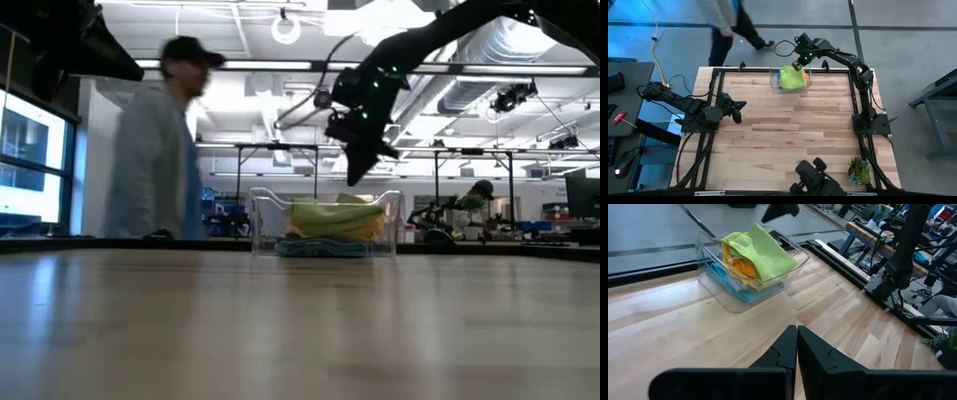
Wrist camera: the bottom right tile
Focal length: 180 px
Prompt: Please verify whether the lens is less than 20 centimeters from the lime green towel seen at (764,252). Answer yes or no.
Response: No.

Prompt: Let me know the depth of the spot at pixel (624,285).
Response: 32.5 centimeters.

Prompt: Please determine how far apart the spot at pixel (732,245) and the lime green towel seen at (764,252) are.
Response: 8.3 centimeters.

